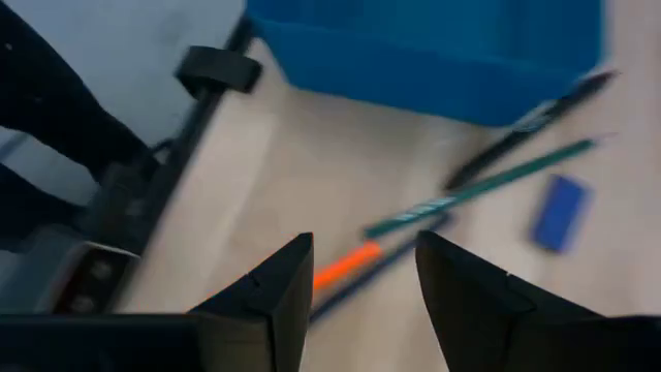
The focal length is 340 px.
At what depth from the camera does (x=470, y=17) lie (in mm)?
251

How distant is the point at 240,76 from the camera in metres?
0.235

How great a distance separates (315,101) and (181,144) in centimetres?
9.7

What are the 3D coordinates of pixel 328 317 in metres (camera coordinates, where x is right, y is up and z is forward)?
(-0.002, -0.074, 0.189)

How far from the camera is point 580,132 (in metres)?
0.219

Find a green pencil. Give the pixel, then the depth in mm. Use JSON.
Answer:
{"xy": [485, 186], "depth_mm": 208}

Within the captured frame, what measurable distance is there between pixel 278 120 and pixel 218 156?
47 millimetres

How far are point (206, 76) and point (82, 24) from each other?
1.082 m

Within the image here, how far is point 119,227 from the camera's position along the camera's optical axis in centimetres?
18.5

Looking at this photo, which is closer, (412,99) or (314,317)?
(314,317)

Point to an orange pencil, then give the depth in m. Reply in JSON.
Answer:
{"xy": [346, 266], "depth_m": 0.195}

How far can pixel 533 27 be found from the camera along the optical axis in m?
0.234

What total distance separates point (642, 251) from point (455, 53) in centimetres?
16.1

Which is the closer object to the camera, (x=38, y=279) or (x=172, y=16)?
(x=38, y=279)

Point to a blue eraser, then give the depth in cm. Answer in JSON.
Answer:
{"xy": [559, 211], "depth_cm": 19.7}

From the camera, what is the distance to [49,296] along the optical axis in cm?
14.8

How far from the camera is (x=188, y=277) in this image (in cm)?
19.9

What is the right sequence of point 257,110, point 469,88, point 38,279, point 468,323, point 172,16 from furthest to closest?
point 172,16 > point 257,110 > point 469,88 > point 38,279 > point 468,323

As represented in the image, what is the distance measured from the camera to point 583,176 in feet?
0.686

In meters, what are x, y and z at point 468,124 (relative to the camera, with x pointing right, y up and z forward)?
(0.091, 0.042, 0.224)
